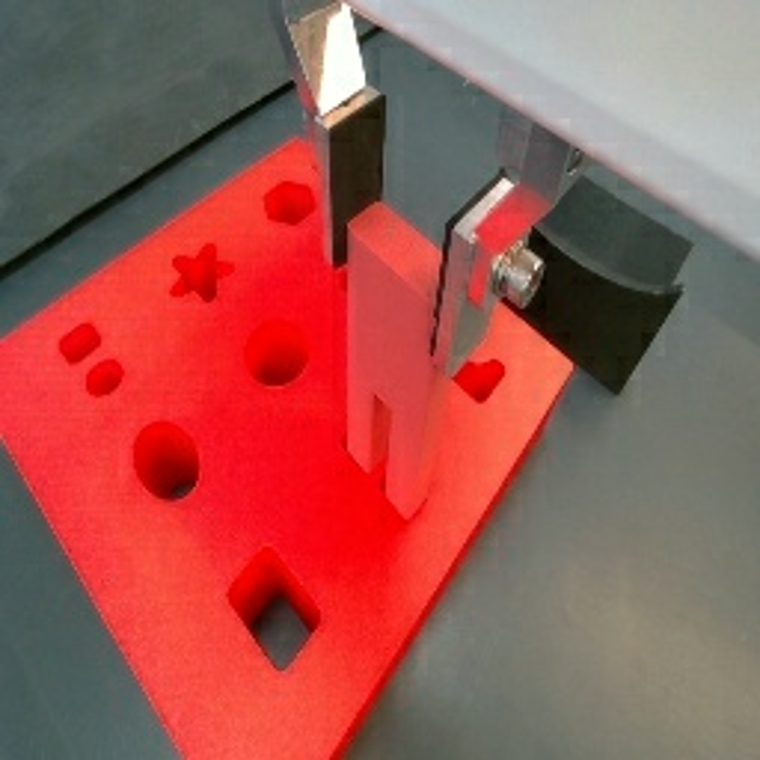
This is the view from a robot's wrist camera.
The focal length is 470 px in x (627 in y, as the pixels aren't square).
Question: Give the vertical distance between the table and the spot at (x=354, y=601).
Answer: 49 millimetres

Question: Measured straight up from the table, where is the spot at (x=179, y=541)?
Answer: 50 millimetres

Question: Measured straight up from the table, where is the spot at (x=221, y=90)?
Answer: 21 millimetres

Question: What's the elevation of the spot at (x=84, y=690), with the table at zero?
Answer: 0 millimetres

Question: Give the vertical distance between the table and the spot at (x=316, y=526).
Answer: 50 millimetres

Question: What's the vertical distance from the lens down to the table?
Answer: 244 millimetres

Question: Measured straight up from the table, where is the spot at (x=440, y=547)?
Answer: 49 millimetres

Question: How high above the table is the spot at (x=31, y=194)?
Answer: 23 millimetres

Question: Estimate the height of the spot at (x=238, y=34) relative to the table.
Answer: 43 millimetres

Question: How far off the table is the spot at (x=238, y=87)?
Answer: 17 millimetres

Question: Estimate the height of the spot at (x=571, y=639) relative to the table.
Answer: 0 millimetres

